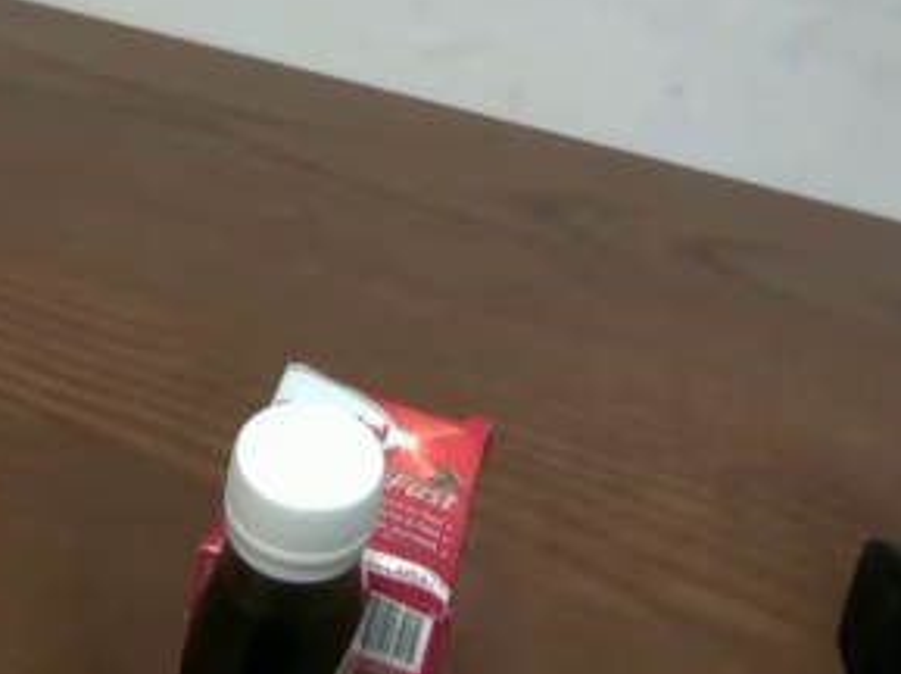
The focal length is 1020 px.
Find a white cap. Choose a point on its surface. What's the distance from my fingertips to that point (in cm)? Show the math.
Where the fingertips would meet: at (334, 599), depth ≈ 9.5 cm
White cap: at (303, 491), depth ≈ 18.6 cm
Forward = object depth - fingertip depth = 18.6 - 9.5 = 9.1 cm
Right of the fingertips ≈ -0.6 cm
Down from the fingertips ≈ 1.2 cm
Straight-line distance = √(forward² + right² + down²) = √(9.1² + (-0.6)² + 1.2²) = 9.2 cm
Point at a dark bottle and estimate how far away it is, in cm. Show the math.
Position in the image: (266, 656)
Edge pixels: (204, 595), (358, 620)
Span in pixels = √((358 - 204)² + (620 - 595)²) = 156 px
True span ≈ 3.2 cm
Depth = focal length × true span / span in pixels = 1020 × 3.2 / 156 = 20.9 cm
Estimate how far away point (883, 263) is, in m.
0.54
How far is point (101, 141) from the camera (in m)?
0.53
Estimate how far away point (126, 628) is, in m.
0.28
